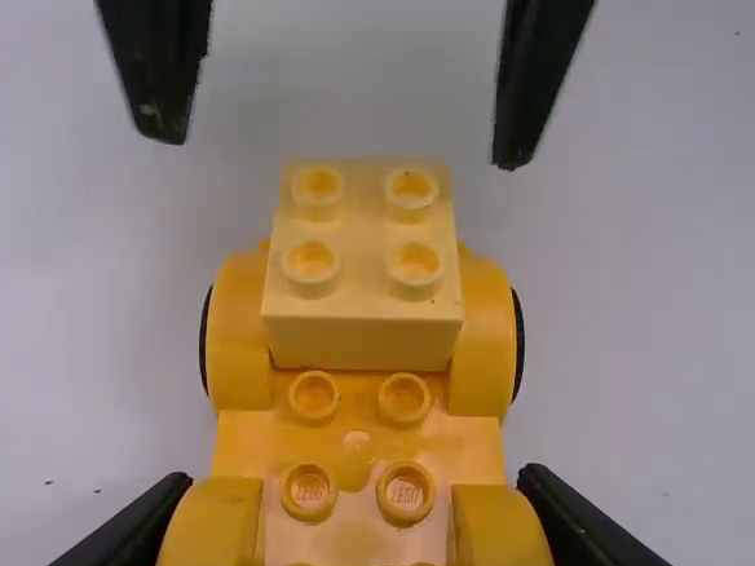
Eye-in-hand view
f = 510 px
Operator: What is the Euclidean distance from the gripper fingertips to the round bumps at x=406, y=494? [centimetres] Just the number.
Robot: 1.4
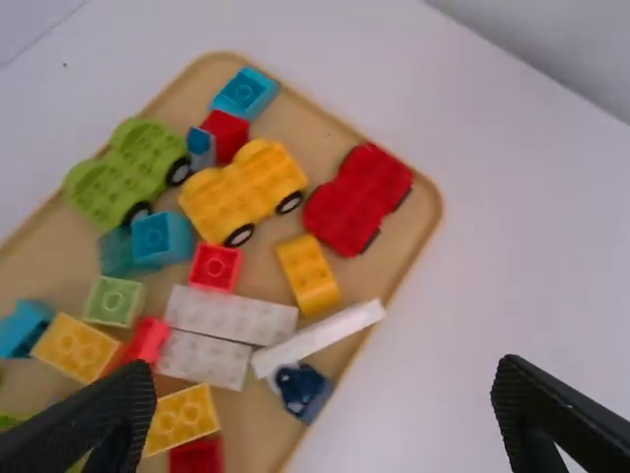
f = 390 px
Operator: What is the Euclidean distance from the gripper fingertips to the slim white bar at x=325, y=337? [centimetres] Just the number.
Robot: 17.0
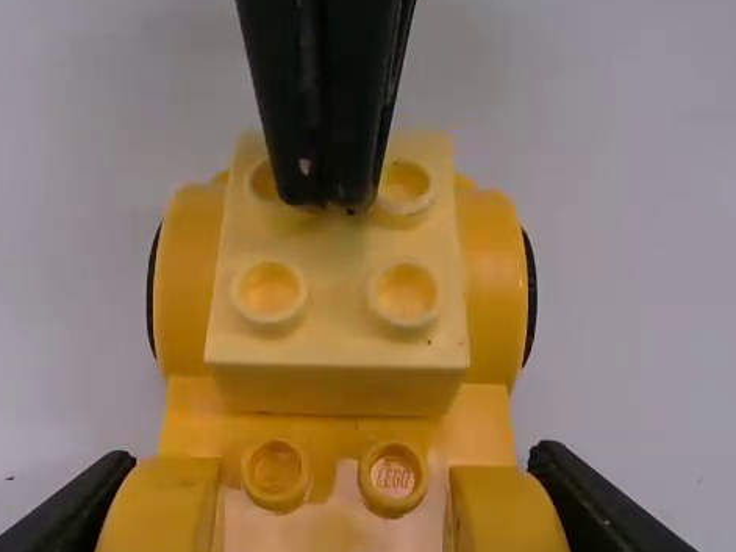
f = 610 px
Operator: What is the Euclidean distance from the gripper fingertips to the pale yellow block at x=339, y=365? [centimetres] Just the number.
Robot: 3.1
